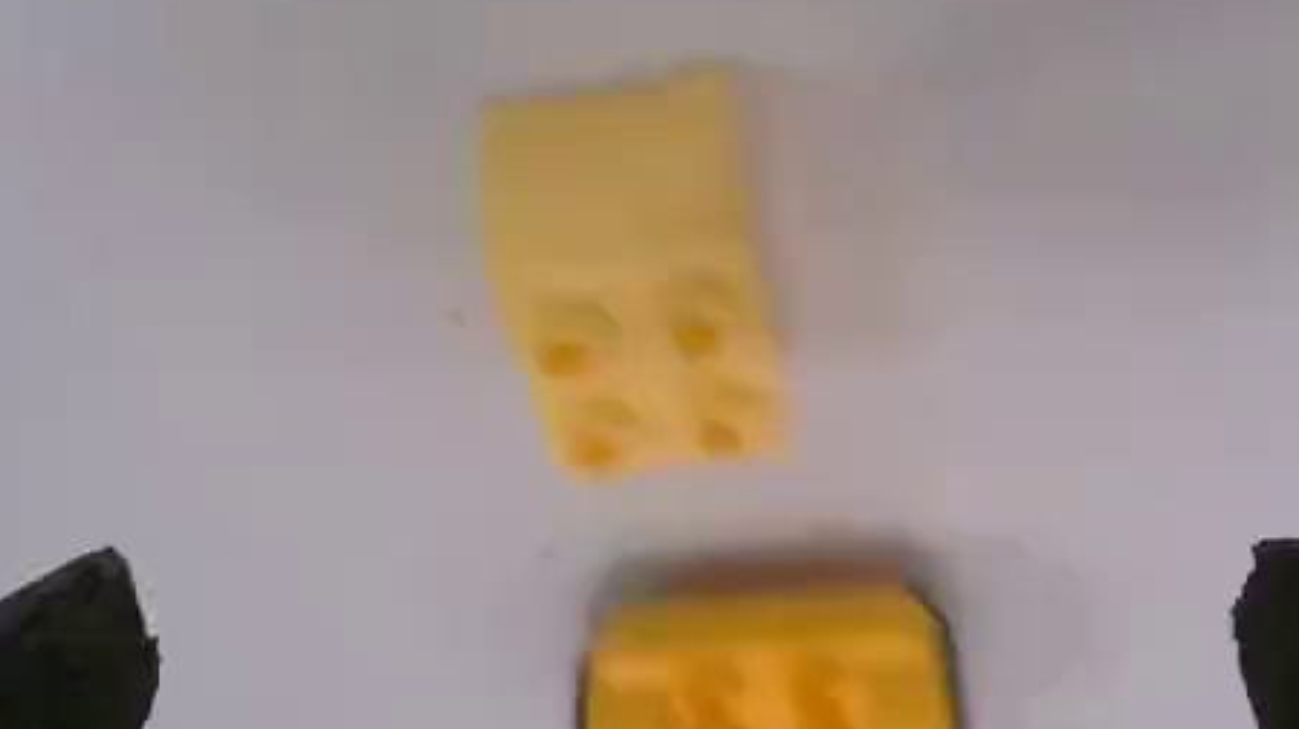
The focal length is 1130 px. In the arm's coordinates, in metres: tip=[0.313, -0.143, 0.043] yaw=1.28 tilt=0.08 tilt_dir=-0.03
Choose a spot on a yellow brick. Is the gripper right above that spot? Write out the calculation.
Yellow brick: pixel (626, 261)
Going straight down, the gripper lands at: (689, 276)
Error right in the image ~ -0.007 m
Error up in the image ~ 0.002 m
Image right, in the arm's axes = (cos(yaw), sin(yaw)) = (cos(1.28), sin(1.28)) = (0.287, 0.958)
Image up, in the arm's axes = (-sin(yaw), cos(yaw)) = (-0.958, 0.287)
Move = error right * image right + error up * image up = -0.007 * (0.287, 0.958) + 0.002 * (-0.958, 0.287) = (-0.004, -0.006) m
Target = tip + move = (0.313, -0.143) + (-0.004, -0.006) = (0.309, -0.149) m
Distance to move = sqrt((-0.004)**2 + (-0.006)**2) = 0.007 m
Lined up (within 0.02 m)? 0.007 < 0.02, so yes
